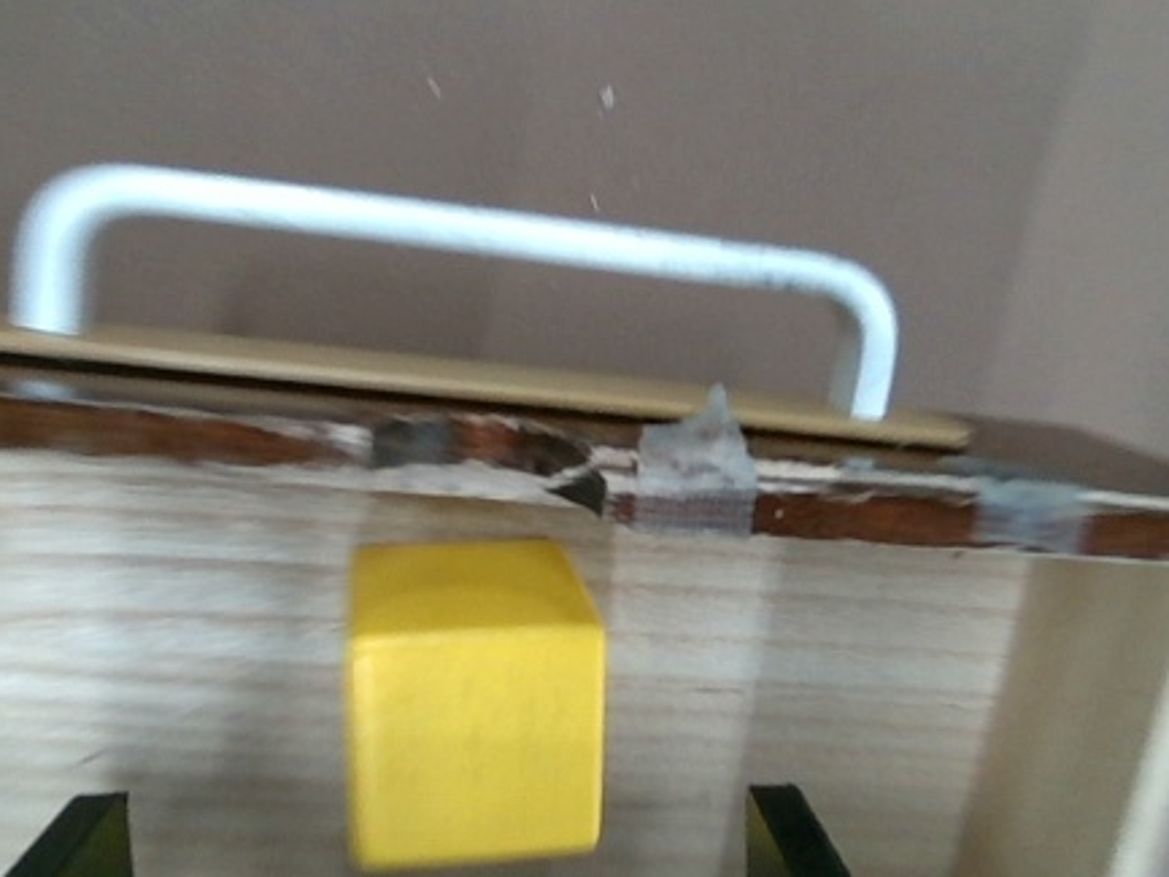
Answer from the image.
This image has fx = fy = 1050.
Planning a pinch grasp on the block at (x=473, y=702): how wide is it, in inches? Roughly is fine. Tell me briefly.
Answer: Edge to edge, the block at (x=473, y=702) spans 2 inches.
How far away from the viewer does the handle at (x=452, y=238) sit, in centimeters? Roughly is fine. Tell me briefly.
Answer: The z-distance from the camera to the handle at (x=452, y=238) is 20 centimeters.
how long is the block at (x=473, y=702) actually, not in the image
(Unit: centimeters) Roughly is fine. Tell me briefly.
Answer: From one end to the other, the block at (x=473, y=702) is roughly 7 centimeters.
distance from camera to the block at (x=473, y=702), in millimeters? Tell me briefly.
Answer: The block at (x=473, y=702) appears at a camera distance of 185 millimeters.
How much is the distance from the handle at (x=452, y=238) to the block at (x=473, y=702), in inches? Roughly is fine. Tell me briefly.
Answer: Straight-line distance, the handle at (x=452, y=238) to the block at (x=473, y=702): 3 inches.
